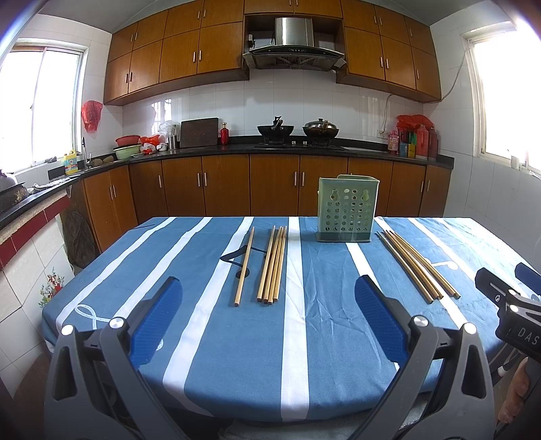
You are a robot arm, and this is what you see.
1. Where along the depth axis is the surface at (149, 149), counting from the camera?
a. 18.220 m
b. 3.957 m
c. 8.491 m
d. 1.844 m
d. 1.844 m
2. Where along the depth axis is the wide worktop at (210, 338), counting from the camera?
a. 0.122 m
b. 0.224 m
b. 0.224 m
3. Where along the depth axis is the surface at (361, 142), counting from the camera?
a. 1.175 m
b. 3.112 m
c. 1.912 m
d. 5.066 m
c. 1.912 m
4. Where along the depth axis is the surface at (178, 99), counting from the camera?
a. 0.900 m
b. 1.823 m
b. 1.823 m
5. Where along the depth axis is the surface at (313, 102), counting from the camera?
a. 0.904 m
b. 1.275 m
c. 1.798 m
c. 1.798 m
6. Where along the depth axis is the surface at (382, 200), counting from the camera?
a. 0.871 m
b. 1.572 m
b. 1.572 m
